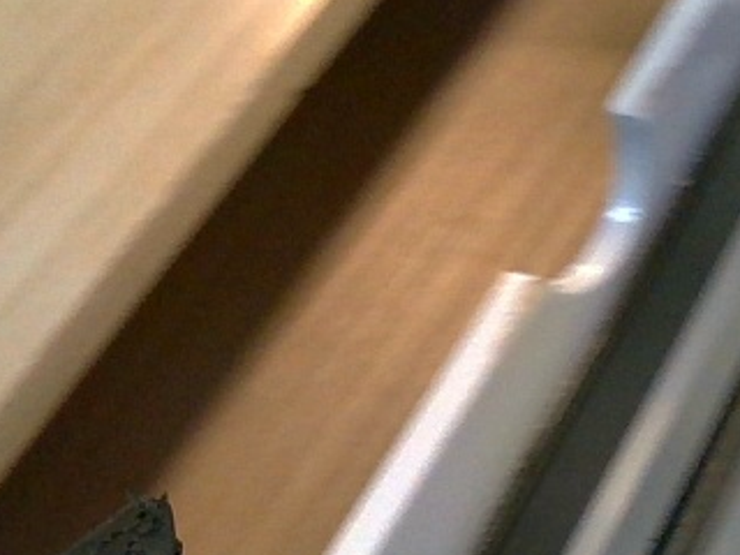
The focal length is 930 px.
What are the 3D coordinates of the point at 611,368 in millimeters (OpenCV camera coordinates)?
(49, 19, 183)

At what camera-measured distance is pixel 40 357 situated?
201 millimetres

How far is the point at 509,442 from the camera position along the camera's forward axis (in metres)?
0.175

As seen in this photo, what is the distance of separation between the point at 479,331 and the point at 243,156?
76 mm

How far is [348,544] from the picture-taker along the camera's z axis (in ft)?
0.523

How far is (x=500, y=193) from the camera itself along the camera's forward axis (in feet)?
0.924

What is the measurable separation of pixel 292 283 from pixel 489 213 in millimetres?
66

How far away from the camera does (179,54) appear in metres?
0.251

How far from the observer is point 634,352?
188 mm

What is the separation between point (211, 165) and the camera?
0.214 m

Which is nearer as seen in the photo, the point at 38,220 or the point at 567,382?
the point at 567,382

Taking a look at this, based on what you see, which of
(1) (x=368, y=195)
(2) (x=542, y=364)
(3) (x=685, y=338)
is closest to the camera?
(2) (x=542, y=364)

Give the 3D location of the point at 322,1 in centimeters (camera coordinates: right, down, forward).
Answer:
(-1.1, -6.5, 22.6)

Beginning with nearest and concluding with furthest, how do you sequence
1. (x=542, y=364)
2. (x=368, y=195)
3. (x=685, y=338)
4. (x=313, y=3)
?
1. (x=542, y=364)
2. (x=685, y=338)
3. (x=313, y=3)
4. (x=368, y=195)

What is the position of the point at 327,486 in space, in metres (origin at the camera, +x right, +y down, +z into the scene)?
(-0.011, 0.058, 0.255)

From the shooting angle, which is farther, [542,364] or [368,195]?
[368,195]

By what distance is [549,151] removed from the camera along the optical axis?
28.1 centimetres

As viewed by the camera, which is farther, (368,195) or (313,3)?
(368,195)

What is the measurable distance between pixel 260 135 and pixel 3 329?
0.073 m

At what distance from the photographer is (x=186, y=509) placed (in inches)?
10.59

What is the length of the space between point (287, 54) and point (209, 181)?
0.117 feet

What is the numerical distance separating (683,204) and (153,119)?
0.130 m
